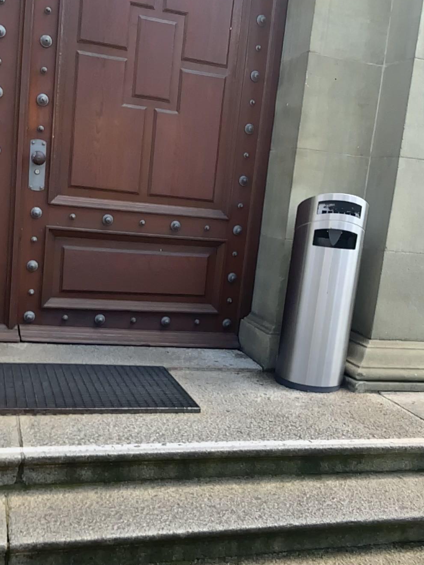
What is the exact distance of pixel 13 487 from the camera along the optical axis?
2.45 meters

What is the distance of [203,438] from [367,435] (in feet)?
2.68

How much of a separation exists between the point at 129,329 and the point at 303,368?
44.2 inches

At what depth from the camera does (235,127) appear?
165 inches

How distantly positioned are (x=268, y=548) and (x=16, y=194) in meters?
2.35

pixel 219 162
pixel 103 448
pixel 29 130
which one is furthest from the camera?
pixel 219 162

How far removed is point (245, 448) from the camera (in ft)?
9.08

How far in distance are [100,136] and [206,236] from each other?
0.86m

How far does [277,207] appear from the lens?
159 inches

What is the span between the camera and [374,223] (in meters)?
3.84

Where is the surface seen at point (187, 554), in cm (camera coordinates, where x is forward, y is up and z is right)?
(241, -97, -9)

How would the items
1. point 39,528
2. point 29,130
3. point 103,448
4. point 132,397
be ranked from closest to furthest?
point 39,528 < point 103,448 < point 132,397 < point 29,130

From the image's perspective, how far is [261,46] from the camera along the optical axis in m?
4.16

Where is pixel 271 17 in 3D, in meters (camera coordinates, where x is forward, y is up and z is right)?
(4.12, 1.57, 0.35)

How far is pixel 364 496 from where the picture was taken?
2.75 metres

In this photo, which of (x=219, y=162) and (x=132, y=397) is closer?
(x=132, y=397)

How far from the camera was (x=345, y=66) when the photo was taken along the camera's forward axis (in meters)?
3.89

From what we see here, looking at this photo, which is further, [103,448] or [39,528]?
[103,448]

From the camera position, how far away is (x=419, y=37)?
3722 mm

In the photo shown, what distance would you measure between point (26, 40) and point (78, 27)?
30cm

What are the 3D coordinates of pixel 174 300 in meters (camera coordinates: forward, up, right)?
(4.28, -0.11, -0.23)

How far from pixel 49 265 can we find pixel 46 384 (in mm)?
1021

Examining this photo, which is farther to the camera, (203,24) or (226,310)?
(226,310)
